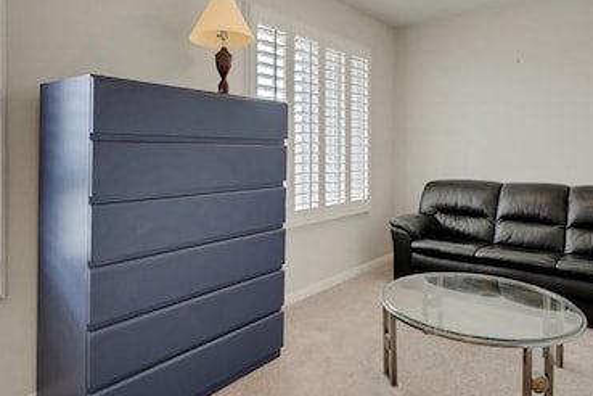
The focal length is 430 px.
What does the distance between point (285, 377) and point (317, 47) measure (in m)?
2.49

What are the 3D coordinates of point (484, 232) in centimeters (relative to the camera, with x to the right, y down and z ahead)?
(167, 29, 378)

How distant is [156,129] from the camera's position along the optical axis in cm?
193

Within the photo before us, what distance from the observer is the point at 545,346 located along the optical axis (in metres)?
1.92

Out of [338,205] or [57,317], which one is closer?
[57,317]

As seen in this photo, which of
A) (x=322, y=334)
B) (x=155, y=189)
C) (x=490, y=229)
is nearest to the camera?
(x=155, y=189)

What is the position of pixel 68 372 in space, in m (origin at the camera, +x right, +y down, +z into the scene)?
(-0.95, 0.71, 1.97)

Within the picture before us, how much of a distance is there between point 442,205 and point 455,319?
2.08 metres

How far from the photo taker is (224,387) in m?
2.39

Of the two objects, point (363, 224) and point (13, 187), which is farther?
point (363, 224)

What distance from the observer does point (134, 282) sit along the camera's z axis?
194 centimetres

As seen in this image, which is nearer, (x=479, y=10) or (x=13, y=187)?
(x=13, y=187)

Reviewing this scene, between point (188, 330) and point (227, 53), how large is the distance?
1429 mm

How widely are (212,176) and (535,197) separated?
2.84m

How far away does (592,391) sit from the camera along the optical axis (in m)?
2.25

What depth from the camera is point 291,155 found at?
11.1ft

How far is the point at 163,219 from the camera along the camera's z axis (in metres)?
2.01

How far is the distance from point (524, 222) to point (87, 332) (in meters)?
3.33

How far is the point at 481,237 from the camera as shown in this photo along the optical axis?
378 cm

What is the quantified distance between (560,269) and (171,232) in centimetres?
263

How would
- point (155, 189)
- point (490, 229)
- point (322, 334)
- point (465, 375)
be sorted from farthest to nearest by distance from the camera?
point (490, 229)
point (322, 334)
point (465, 375)
point (155, 189)

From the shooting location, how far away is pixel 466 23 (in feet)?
13.5

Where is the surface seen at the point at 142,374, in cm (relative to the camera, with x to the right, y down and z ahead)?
(-66, 75, 203)
